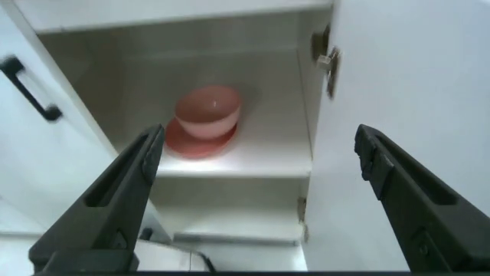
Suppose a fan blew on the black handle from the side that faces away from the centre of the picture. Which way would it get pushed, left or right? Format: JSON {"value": "right"}
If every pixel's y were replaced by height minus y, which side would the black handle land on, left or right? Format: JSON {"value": "left"}
